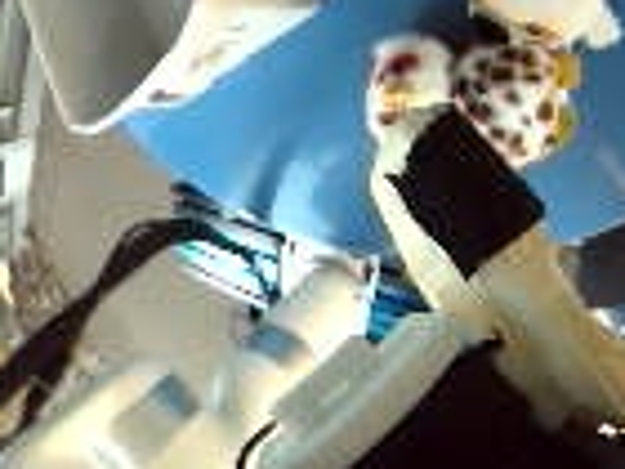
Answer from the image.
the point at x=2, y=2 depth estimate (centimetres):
109.5
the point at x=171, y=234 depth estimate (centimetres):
40.8
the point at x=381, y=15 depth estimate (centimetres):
24.7
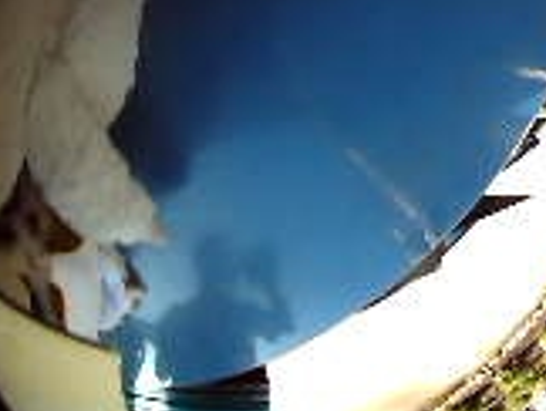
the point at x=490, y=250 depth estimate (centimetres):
127.0
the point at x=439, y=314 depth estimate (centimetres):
148.3
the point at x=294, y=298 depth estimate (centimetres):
15.9
